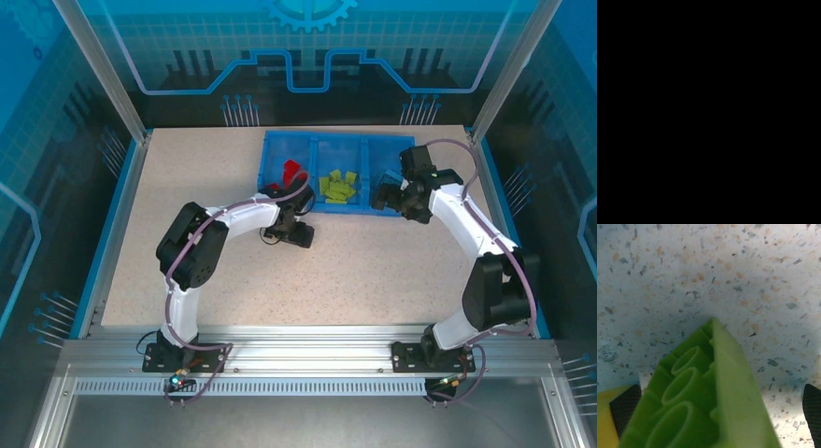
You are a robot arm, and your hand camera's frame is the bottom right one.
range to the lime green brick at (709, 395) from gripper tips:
3 centimetres.
